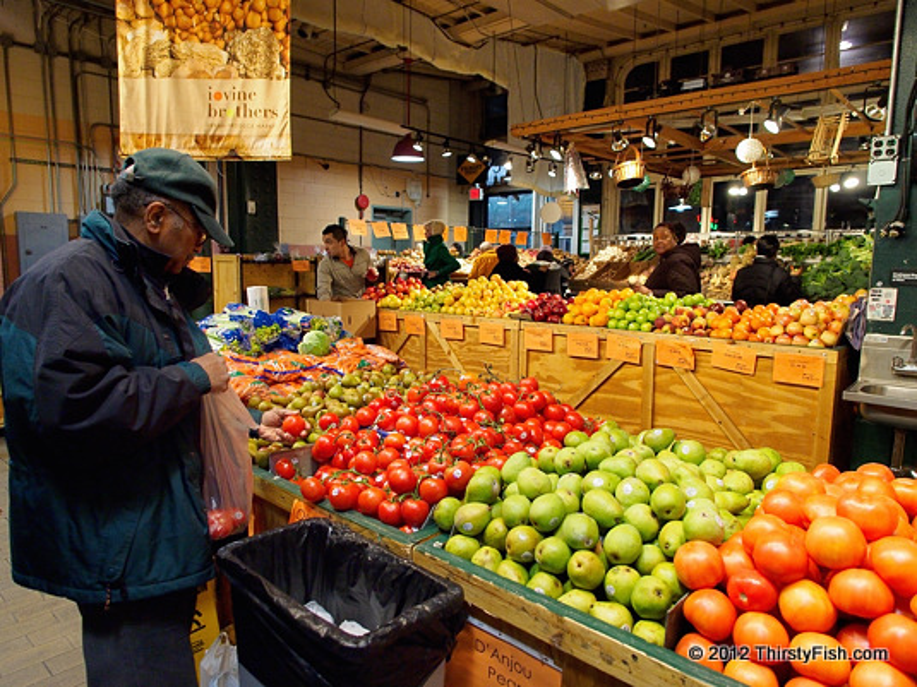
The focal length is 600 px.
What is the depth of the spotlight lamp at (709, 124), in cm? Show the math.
Edge pixels: (709, 109), (707, 142)
Real span: about 35.2 cm
Span in the image = sqrt((709 - 707)^2 + (142 - 109)^2) = 33 px
Depth = focal length * real span / span in the image = 600 * 35.2 / 33 = 640.0 cm
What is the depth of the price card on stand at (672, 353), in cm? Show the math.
Edge pixels: (655, 351), (695, 358)
Real span: about 27.4 cm
Span in the image = sqrt((695 - 655)^2 + (358 - 351)^2) = 41 px
Depth = focal length * real span / span in the image = 600 * 27.4 / 41 = 401.0 cm
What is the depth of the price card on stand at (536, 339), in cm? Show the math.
Edge pixels: (523, 339), (553, 339)
Real span: about 24.6 cm
Span in the image = 553 - 523 = 30 px
Depth = focal length * real span / span in the image = 600 * 24.6 / 30 = 492.0 cm
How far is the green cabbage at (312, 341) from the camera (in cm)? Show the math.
Edge pixels: (297, 345), (331, 345)
Real span: about 24.7 cm
Span in the image = 331 - 297 = 34 px
Depth = focal length * real span / span in the image = 600 * 24.7 / 34 = 435.9 cm
